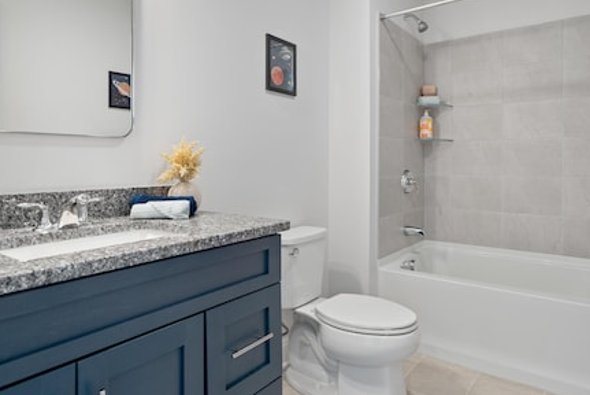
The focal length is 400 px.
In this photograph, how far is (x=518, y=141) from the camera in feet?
8.84

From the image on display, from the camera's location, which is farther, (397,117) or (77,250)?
(397,117)

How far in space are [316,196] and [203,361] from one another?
1.56 metres

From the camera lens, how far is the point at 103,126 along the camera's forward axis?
1459 mm

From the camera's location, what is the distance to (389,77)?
102 inches

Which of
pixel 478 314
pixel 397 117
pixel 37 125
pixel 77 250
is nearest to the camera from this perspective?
pixel 77 250

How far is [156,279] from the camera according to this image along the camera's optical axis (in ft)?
3.16

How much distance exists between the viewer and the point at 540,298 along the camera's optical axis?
78.6 inches

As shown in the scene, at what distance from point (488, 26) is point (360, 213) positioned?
1.71 m

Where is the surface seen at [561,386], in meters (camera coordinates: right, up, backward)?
(1.33, -0.93, -1.96)

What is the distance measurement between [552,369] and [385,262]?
3.40 ft

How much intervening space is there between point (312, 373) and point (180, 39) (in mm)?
1726

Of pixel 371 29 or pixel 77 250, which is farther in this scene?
pixel 371 29

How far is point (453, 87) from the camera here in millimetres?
2951

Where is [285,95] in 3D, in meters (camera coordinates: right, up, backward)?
(-0.05, 0.58, -2.24)

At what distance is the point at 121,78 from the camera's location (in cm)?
149

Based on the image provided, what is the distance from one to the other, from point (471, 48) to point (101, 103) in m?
2.58

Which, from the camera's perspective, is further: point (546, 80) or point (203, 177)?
point (546, 80)

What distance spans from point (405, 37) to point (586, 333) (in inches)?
83.6

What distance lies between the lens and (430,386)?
2.08m

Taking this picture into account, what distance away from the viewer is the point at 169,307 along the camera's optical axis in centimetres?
99

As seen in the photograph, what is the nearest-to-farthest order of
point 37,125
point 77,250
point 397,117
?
1. point 77,250
2. point 37,125
3. point 397,117

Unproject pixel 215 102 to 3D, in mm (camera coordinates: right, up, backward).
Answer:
(-362, 445, -1844)
